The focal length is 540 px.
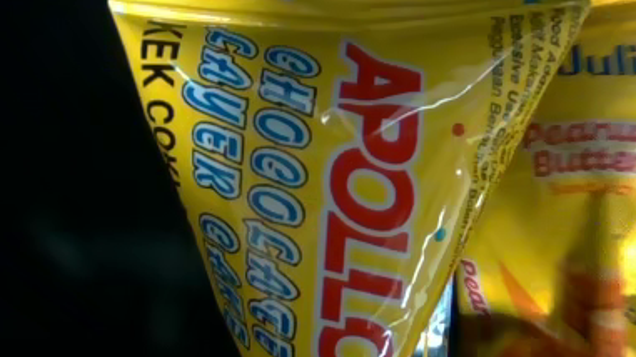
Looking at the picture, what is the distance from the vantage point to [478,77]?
69 millimetres

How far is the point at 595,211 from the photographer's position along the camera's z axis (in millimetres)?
97

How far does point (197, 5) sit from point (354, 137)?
0.027 metres

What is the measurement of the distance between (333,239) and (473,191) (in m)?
0.020

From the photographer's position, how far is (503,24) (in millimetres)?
72

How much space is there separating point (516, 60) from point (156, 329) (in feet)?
0.300

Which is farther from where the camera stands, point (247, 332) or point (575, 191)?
point (575, 191)

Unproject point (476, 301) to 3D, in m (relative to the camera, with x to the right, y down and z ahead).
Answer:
(0.033, 0.026, 0.112)

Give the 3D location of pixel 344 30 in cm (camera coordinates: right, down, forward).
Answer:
(0.3, -1.9, 7.1)

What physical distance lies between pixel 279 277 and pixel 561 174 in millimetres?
60

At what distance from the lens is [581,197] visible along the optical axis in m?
0.098

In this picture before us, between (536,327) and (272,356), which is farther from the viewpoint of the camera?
(536,327)

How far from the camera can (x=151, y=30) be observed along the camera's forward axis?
0.071 meters

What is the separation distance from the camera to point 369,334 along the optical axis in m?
0.066

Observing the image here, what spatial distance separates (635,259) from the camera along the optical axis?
10.0 centimetres

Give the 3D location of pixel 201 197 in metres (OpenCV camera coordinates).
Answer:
(-0.015, 0.003, 0.069)

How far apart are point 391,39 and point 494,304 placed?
66mm

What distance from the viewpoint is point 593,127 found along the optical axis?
95mm

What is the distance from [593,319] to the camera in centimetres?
10.1

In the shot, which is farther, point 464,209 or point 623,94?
point 623,94
